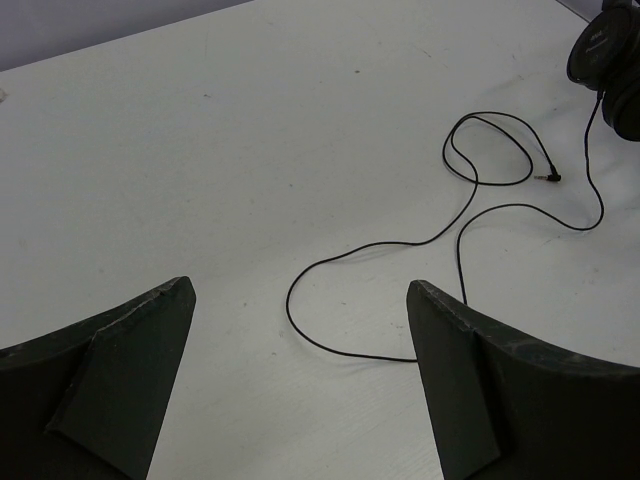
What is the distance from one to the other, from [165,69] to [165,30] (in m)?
0.088

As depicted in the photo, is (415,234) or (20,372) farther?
(415,234)

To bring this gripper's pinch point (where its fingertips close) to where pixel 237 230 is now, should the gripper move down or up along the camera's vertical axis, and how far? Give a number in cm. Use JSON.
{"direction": "up", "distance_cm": 3.1}

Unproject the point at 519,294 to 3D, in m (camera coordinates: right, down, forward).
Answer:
(0.206, 0.051, 0.388)

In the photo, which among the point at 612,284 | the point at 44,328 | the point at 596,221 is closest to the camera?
the point at 44,328

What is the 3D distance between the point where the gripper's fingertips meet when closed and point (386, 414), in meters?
0.233

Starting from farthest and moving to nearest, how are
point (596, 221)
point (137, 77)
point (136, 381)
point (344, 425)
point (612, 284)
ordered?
point (137, 77), point (596, 221), point (612, 284), point (344, 425), point (136, 381)

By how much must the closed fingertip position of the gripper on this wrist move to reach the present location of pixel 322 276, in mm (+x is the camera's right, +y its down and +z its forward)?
(15, 16, 242)

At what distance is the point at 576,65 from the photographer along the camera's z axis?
367mm

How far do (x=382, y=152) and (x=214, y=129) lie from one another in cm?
20.7

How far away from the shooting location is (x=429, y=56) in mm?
560

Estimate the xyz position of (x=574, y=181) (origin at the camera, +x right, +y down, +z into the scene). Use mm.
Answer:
(309, -73, 458)

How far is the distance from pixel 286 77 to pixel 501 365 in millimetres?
524

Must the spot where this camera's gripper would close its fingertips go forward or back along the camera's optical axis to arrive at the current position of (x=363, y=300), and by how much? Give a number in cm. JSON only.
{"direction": "forward", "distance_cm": 23.1}

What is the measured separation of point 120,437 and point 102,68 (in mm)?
571

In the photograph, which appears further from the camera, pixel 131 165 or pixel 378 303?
pixel 131 165

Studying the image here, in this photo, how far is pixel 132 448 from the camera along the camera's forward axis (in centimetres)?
10.3

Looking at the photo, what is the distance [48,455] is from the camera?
0.240ft

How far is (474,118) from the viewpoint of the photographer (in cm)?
50.3

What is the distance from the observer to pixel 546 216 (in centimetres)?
43.4

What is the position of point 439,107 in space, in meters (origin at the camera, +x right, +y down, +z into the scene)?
(0.166, -0.178, 0.511)

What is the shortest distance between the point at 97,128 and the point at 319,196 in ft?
0.948

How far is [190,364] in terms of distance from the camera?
34.8 centimetres

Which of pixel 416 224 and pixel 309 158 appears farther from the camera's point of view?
pixel 309 158

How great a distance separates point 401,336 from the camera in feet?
1.197

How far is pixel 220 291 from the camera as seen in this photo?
38.1 centimetres

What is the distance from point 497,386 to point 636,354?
1.299 ft
